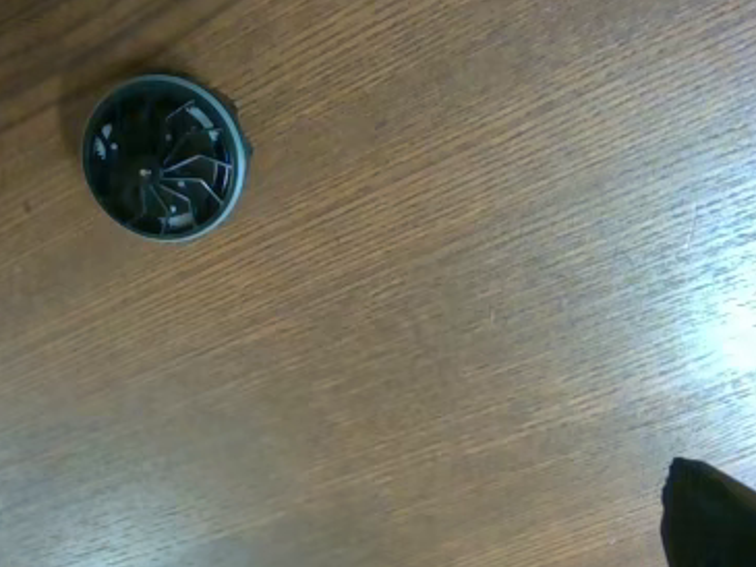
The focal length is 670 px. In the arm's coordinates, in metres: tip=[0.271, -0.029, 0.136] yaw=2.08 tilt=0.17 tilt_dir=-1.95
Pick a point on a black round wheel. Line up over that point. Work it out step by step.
Black round wheel: pixel (164, 137)
Going straight down, the gripper lands at: (349, 233)
Offset right in the picture ≈ -0.056 m
Offset up in the picture ≈ 0.035 m
Picture right, in the arm's axes = (cos(yaw), sin(yaw)) = (cos(2.08), sin(2.08)) = (-0.487, 0.873)
Picture up, in the arm's axes = (-sin(yaw), cos(yaw)) = (-0.873, -0.487)
Move = offset right × picture right + offset up × picture up = -0.056 × (-0.487, 0.873) + 0.035 × (-0.873, -0.487) = (-0.003, -0.066) m
Goal = tip + move = (0.271, -0.029) + (-0.003, -0.066) = (0.268, -0.095) m
Length of the move = √((-0.003)² + (-0.066)²) = 0.066 m
Lined up already (within 0.02 m)? 0.066 ≥ 0.02, so no
